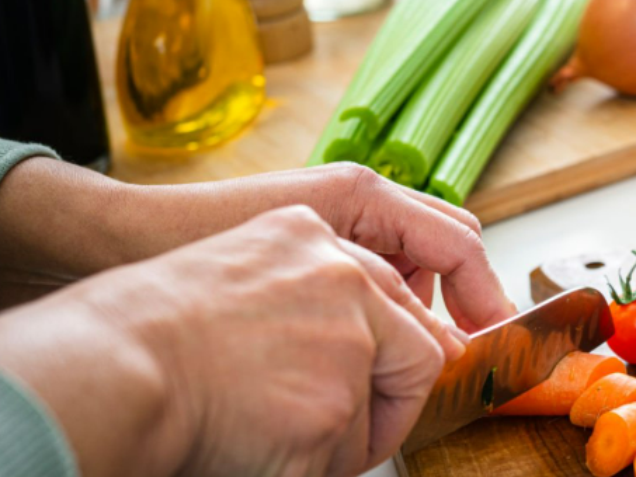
How far from the camera would you say the knife at pixel (510, 361) is? 72.9 centimeters.
